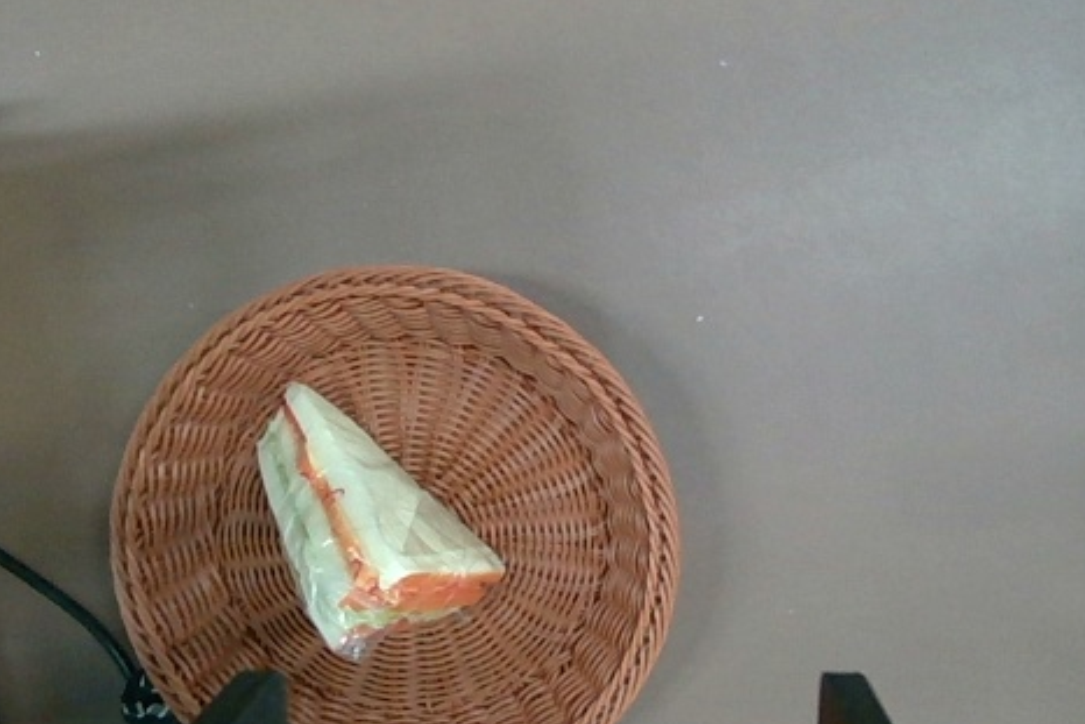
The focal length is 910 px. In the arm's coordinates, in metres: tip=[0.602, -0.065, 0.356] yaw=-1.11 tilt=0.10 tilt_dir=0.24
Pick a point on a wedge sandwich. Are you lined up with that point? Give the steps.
Wedge sandwich: at (369, 524)
Going straight down, the gripper lands at: (589, 452)
Error right in the image ≈ -0.098 m
Error up in the image ≈ -0.020 m
Image right, in the arm's axes = (cos(yaw), sin(yaw)) = (cos(-1.11), sin(-1.11)) = (0.445, -0.896)
Image up, in the arm's axes = (-sin(yaw), cos(yaw)) = (0.896, 0.445)
Move = error right × image right + error up × image up = -0.098 × (0.445, -0.896) + (-0.020) × (0.896, 0.445) = (-0.062, 0.079) m
Goal = tip + move = (0.602, -0.065) + (-0.062, 0.079) = (0.540, 0.014) m
Distance to move = √((-0.062)² + 0.079²) = 0.100 m
Lined up (within 0.02 m)? 0.100 ≥ 0.02, so no
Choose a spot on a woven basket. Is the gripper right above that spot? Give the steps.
Woven basket: at (578, 646)
Going straight down, the gripper lands at: (589, 452)
Error right in the image ≈ -0.007 m
Error up in the image ≈ -0.109 m
Image right, in the arm's axes = (cos(yaw), sin(yaw)) = (cos(-1.11), sin(-1.11)) = (0.445, -0.896)
Image up, in the arm's axes = (-sin(yaw), cos(yaw)) = (0.896, 0.445)
Move = error right × image right + error up × image up = -0.007 × (0.445, -0.896) + (-0.109) × (0.896, 0.445) = (-0.101, -0.042) m
Goal = tip + move = (0.602, -0.065) + (-0.101, -0.042) = (0.501, -0.107) m
Distance to move = √((-0.101)² + (-0.042)²) = 0.109 m
Lined up (within 0.02 m)? 0.109 ≥ 0.02, so no
